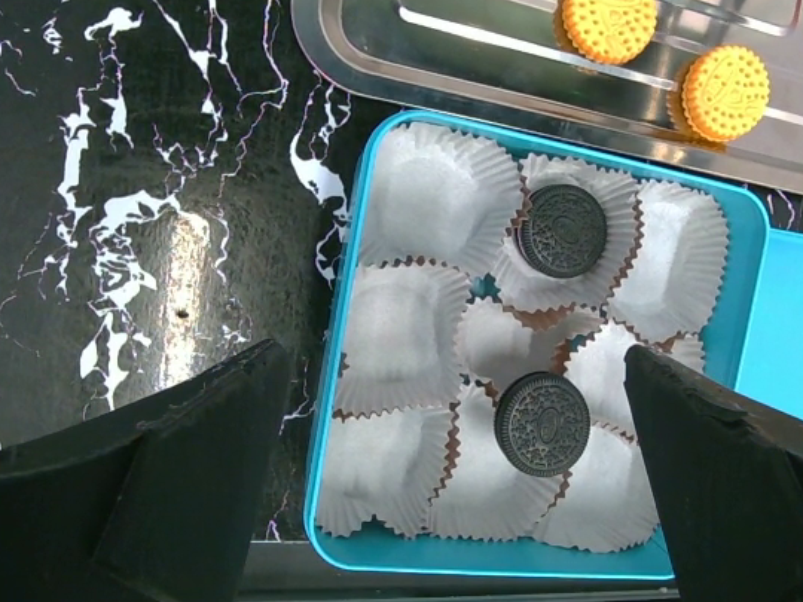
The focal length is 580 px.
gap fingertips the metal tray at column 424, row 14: 19.0 centimetres
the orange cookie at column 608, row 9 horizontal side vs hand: Right
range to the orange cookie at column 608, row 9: 28.0 centimetres
